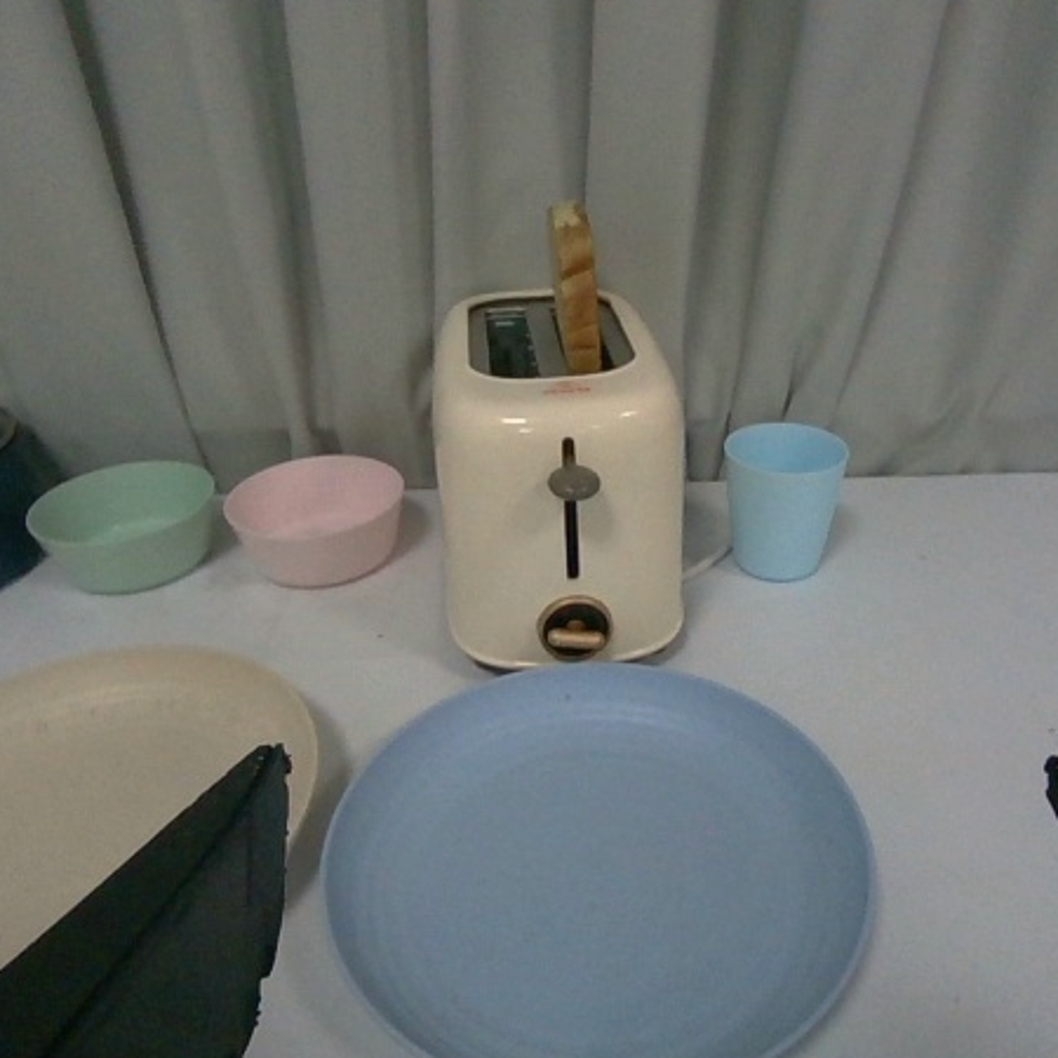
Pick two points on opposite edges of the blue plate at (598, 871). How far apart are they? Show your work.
Actual span ≈ 21.9 cm
Edges: (325, 879), (871, 879)
Apparent span = 871 - 325 = 546 px
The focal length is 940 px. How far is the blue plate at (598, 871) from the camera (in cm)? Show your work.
Depth = focal length * actual span / apparent span = 940 * 21.9 / 546 = 37.7 cm
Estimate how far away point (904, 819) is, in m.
0.43
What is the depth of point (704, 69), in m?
0.54
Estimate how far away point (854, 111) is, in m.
0.56
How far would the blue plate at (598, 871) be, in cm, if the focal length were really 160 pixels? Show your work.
Depth = focal length * actual span / apparent span = 160 * 21.9 / 546 = 6.4 cm
